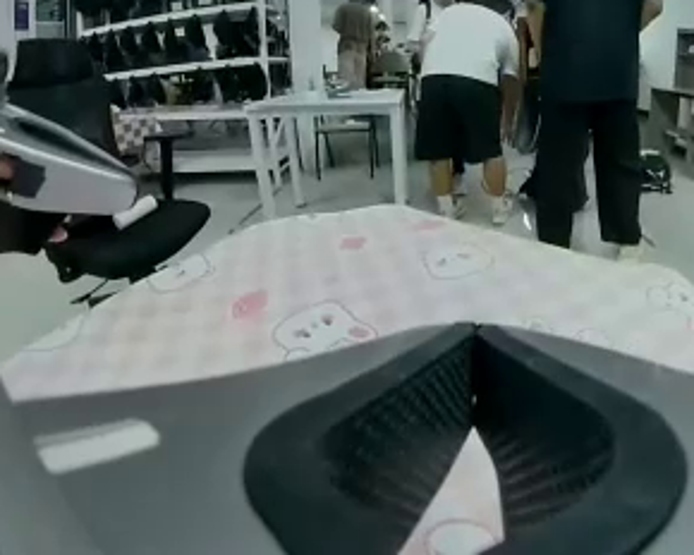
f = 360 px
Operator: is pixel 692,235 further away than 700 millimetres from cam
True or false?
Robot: true
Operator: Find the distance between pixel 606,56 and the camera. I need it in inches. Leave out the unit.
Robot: 33.5
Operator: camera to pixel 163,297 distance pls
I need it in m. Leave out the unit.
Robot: 0.437
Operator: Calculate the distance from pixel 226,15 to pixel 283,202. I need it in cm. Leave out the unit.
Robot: 149.2
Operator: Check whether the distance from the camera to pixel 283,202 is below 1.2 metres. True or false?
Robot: false
